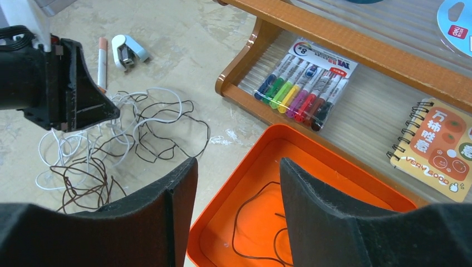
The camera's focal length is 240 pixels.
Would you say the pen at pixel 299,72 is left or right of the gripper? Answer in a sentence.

I'm going with right.

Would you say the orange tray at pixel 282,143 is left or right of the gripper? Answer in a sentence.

I'm going with right.

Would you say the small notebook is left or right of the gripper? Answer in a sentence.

I'm going with right.

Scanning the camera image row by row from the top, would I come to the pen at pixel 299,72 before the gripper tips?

Yes.

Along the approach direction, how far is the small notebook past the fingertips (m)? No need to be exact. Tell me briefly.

Approx. 0.07 m.

